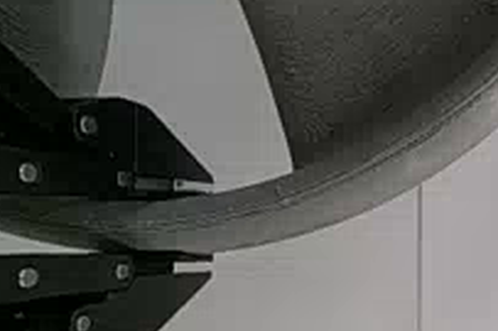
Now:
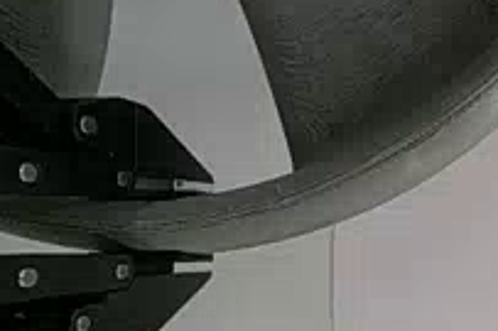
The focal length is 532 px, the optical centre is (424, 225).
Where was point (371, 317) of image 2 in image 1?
[458, 320]
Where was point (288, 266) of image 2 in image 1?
[375, 269]
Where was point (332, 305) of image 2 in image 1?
[419, 308]
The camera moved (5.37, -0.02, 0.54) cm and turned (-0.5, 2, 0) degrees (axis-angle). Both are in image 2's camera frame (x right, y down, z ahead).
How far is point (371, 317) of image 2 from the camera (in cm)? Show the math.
In image 1: (458, 320)
Lens distortion: small
With the camera's turn undone = (458, 320) rotated by (0.5, -2, 0) degrees = (439, 315)
Disparity in x = 439 - 371 = 68 px
Pixels from centre = 439 - 424 = 15 px
Depth = (focal length * move right - pixels from centre * move ahead) / disparity = (532 * 5.37 - 15 * 0.54) / 68 = (2856.84 - 8.1) / 68 = 2848.74 / 68 = 41.9 cm
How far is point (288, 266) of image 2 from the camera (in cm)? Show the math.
In image 1: (375, 269)
Lens distortion: small
With the camera's turn undone = (375, 269) rotated by (0.5, -2, 0) degrees = (356, 264)
Disparity in x = 356 - 288 = 68 px
Pixels from centre = 356 - 424 = -68 px
Depth = (focal length * move right - pixels from centre * move ahead) / disparity = (532 * 5.37 - (-68) * 0.54) / 68 = (2856.84 - (-36.72)) / 68 = 2893.56 / 68 = 42.6 cm
